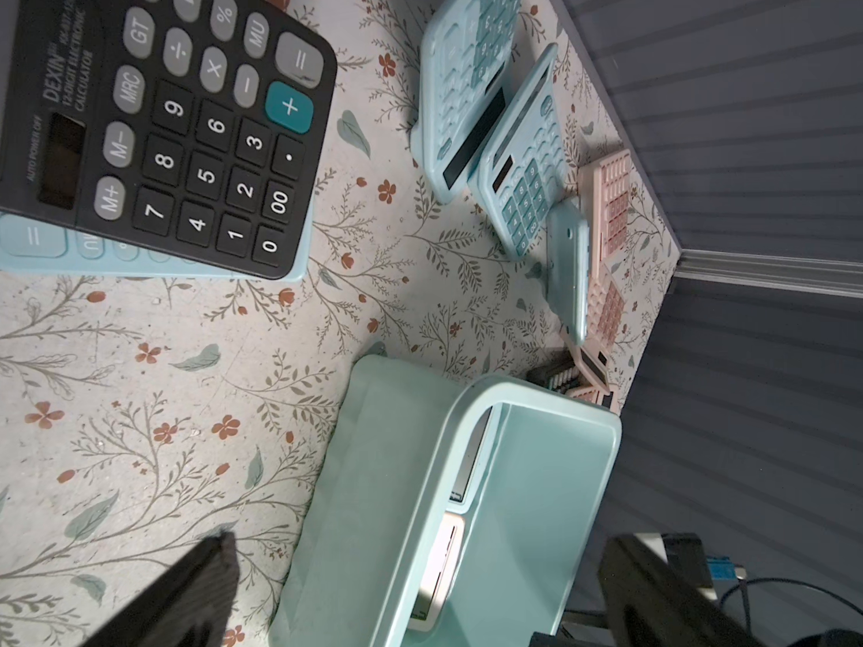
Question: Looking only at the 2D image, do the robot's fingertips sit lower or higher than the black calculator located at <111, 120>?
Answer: lower

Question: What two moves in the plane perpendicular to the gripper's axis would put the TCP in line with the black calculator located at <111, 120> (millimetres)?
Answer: left by 126mm; up by 90mm

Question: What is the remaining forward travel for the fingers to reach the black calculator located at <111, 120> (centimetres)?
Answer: around 12.0cm

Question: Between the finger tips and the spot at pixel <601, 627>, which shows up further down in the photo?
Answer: the spot at pixel <601, 627>

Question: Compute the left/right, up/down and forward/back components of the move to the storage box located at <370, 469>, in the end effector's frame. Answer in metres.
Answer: left by 0.028m; down by 0.101m; forward by 0.128m

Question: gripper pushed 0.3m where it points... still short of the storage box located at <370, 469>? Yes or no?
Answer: no

